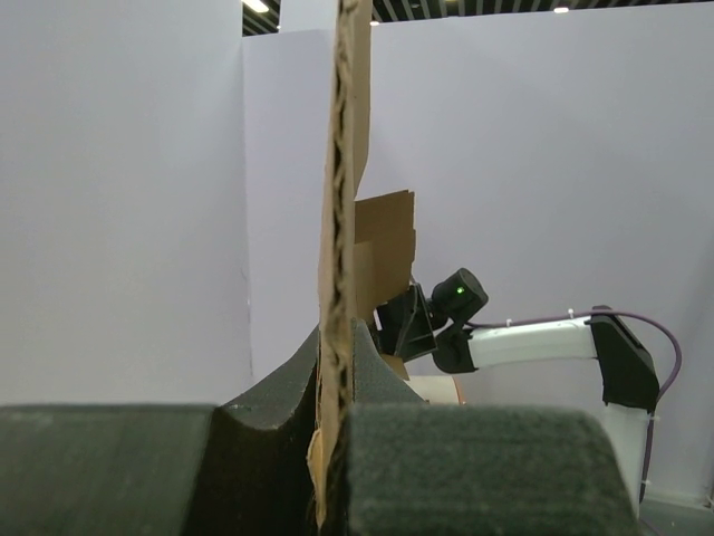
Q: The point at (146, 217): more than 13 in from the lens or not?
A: yes
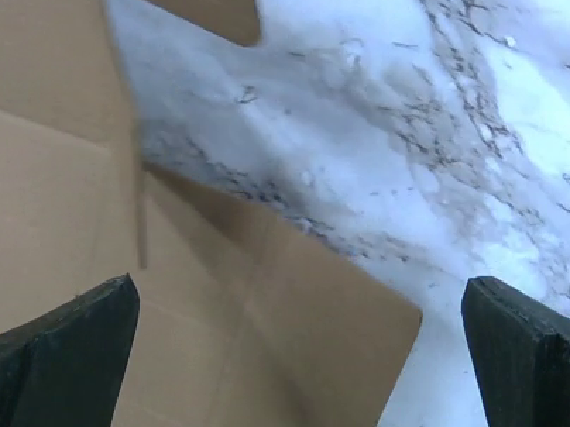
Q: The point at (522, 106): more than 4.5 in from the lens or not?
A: yes
